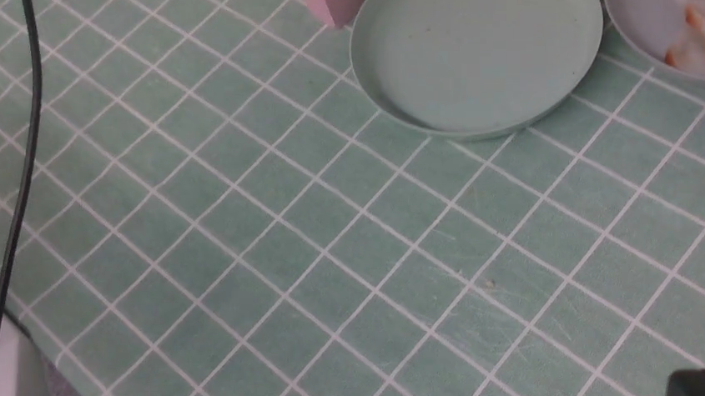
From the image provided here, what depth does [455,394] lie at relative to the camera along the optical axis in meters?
0.443

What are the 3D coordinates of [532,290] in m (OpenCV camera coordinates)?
(0.113, 0.058, 0.465)

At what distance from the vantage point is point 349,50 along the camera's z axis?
57.8 cm

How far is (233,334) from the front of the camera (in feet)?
1.651

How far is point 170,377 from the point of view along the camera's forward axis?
499 millimetres

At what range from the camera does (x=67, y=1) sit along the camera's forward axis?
0.734 metres

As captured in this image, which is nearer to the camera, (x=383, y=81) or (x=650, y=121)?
(x=650, y=121)

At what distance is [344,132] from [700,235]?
0.259 metres

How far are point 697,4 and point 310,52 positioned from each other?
293mm

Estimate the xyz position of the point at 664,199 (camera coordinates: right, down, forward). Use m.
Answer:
(0.200, 0.001, 0.474)

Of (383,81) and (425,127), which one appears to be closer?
(425,127)

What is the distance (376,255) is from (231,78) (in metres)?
0.214

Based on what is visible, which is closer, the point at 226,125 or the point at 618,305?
the point at 618,305

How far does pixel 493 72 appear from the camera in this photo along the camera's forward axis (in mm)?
555

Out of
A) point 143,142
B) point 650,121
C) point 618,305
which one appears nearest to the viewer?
point 618,305

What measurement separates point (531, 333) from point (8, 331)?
353 mm

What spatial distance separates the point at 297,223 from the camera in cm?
53.8

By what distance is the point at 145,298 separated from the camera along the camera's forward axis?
53.7 cm

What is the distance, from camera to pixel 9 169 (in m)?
0.638

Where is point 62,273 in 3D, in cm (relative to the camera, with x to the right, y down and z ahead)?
(-20.9, 5.5, 56.8)

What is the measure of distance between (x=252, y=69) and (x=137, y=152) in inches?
4.40

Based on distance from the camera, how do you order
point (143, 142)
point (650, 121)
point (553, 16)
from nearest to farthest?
point (650, 121)
point (553, 16)
point (143, 142)

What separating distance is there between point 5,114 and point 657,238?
1.759ft
